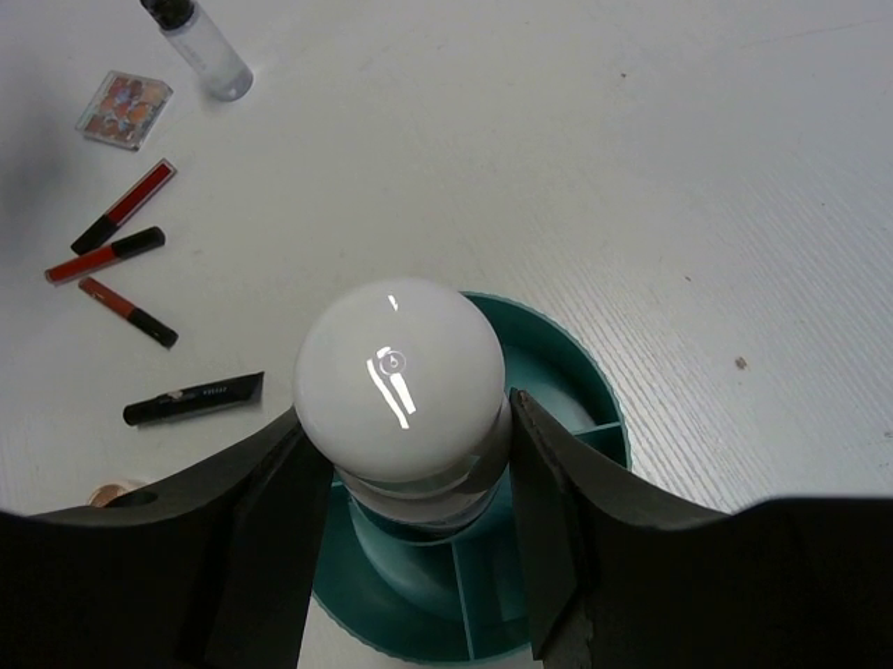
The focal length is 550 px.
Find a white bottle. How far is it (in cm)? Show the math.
Pixel: (401, 403)
Edge pixels: (295, 405), (507, 405)
Size in the image = 507 - 295 = 212 px
Actual size ≈ 3.9 cm
Distance from the camera = focal length · actual size / size in the image = 550 · 3.9 / 212 = 10.1 cm
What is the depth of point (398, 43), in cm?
42.6
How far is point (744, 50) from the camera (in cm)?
34.9
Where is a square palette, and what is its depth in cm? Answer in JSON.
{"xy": [126, 108], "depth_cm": 48.0}
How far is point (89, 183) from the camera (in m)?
0.467
